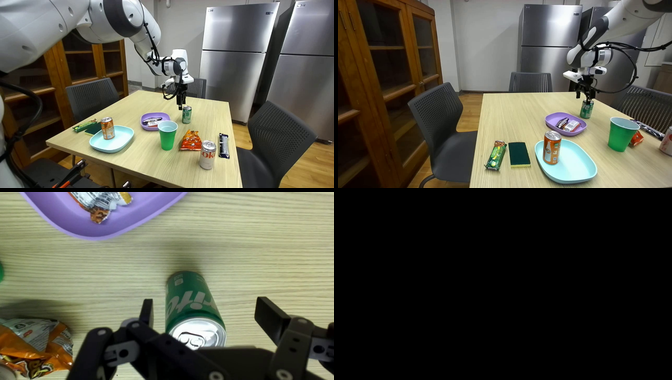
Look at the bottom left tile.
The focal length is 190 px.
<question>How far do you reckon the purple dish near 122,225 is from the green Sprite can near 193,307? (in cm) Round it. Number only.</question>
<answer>11</answer>
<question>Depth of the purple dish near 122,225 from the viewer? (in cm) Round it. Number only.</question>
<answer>20</answer>
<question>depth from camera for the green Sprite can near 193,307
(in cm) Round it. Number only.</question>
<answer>17</answer>
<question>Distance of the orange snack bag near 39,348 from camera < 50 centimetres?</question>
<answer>yep</answer>
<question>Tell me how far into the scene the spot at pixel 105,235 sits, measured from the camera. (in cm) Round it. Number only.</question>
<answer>20</answer>
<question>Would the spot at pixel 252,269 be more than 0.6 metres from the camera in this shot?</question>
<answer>nope</answer>
